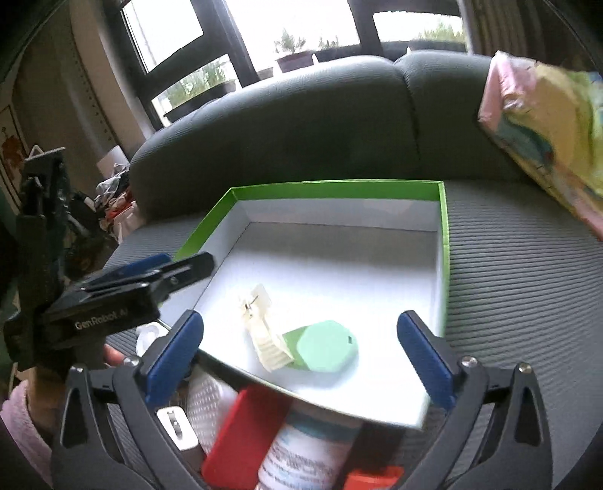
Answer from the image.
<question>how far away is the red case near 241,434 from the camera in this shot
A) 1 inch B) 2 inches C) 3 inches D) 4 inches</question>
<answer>D</answer>
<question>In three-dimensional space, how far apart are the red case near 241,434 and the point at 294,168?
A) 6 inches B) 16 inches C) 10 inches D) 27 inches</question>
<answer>B</answer>
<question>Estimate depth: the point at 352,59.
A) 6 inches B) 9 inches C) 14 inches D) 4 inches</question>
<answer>C</answer>
